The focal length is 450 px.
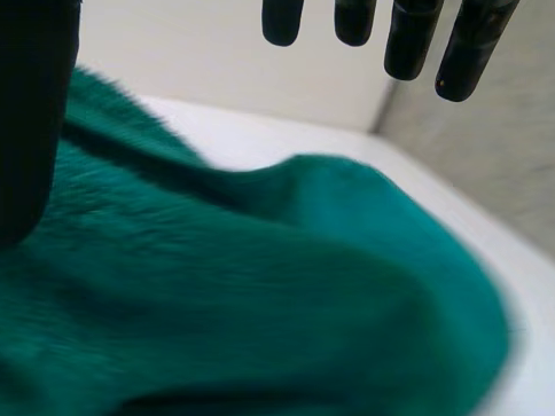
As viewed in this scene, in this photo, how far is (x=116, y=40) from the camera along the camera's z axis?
25.12 inches

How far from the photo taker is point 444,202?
69.1 centimetres

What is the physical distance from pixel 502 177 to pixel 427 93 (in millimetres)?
228

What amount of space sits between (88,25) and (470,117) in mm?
599

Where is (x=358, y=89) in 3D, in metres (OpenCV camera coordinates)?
(0.154, -0.226, 0.866)

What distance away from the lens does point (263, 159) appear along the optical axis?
0.620 meters

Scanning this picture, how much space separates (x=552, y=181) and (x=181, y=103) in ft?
1.812

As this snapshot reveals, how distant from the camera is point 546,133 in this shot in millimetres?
629

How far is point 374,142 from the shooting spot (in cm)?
87.1

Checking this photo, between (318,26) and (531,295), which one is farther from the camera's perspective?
(318,26)

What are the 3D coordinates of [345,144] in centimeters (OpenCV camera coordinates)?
(12.1, -11.2, 80.6)

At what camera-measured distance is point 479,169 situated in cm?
71.9

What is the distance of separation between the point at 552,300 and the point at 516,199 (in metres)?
0.196

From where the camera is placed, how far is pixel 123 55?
2.143ft

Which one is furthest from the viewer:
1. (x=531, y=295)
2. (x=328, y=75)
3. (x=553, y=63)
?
(x=328, y=75)

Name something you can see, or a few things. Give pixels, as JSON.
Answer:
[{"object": "cloth", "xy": [247, 308]}]

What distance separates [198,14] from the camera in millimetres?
665
